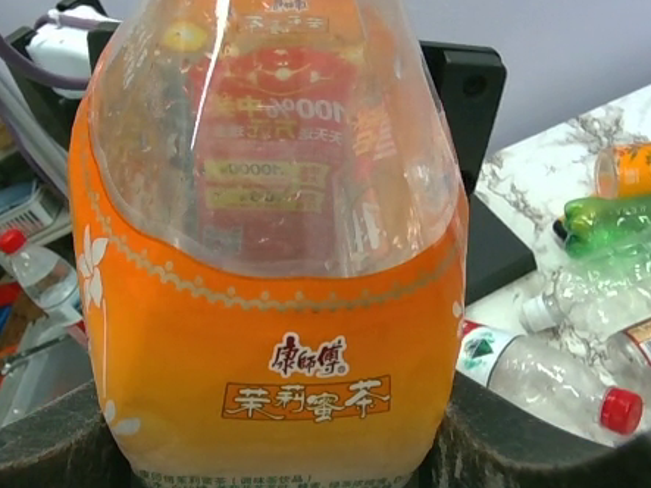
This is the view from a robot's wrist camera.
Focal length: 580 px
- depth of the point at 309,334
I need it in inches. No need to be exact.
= 3
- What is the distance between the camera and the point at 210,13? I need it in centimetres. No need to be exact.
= 8
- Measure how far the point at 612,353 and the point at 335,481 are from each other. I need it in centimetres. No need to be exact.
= 43
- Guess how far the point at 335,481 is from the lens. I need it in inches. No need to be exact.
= 3
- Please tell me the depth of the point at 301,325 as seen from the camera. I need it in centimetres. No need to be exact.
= 7
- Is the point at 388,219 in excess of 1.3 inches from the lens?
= yes
